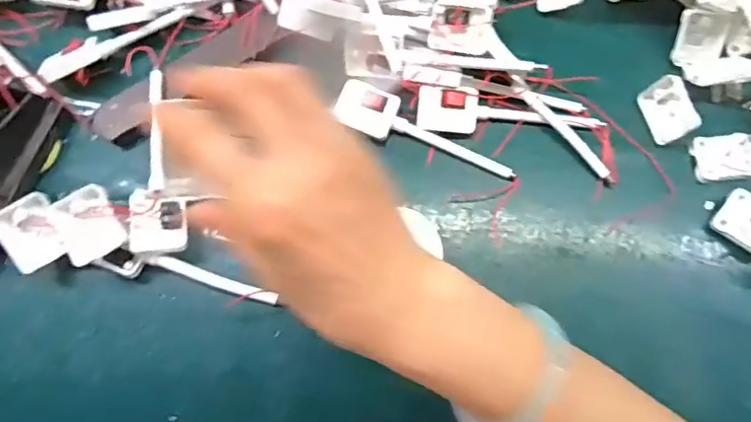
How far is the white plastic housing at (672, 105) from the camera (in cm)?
46.0
